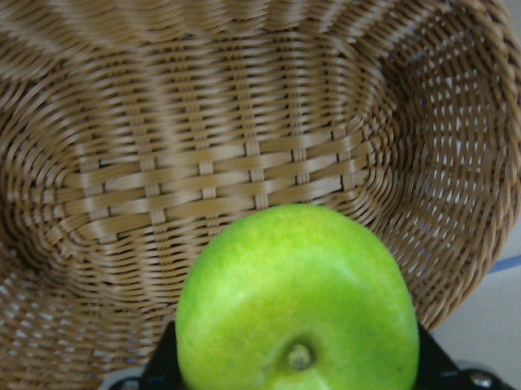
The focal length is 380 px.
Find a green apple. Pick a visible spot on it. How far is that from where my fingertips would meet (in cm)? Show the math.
Where the fingertips would meet: at (289, 331), depth ~ 16.0 cm
Green apple: at (295, 300), depth ~ 11.1 cm
Ahead = object depth - fingertip depth = 11.1 - 16.0 = -4.9 cm
Right of the fingertips ~ -0.2 cm
Down from the fingertips ~ -2.7 cm
Total distance = sqrt(ahead**2 + right**2 + down**2) = sqrt((-4.9)**2 + (-0.2)**2 + (-2.7)**2) = 5.6 cm
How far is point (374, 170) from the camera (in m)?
0.269
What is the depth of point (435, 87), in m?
0.243
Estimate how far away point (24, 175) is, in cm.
21.9
